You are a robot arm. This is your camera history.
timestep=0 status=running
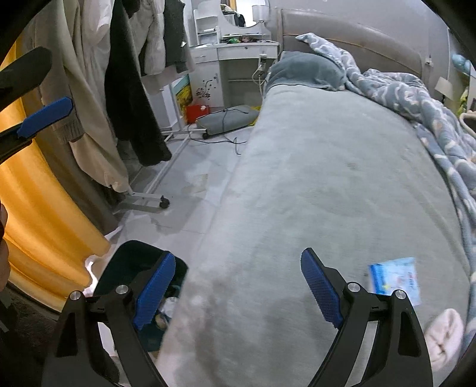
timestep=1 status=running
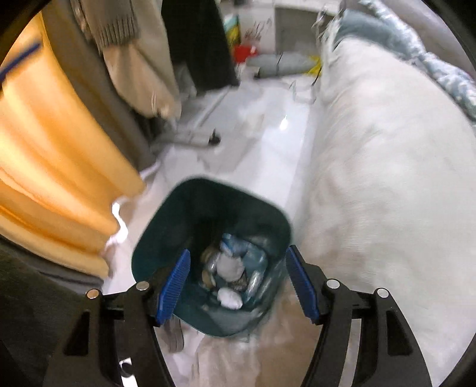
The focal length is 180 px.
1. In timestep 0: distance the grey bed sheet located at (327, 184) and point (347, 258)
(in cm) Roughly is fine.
~11 centimeters
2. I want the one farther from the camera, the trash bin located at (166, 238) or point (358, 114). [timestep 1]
the trash bin located at (166, 238)
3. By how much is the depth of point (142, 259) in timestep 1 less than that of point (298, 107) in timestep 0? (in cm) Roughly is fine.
18 centimeters
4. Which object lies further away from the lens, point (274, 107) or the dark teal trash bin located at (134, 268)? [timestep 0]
point (274, 107)
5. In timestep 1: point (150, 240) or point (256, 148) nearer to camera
point (150, 240)
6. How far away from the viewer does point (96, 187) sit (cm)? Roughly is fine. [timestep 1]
~50 centimeters
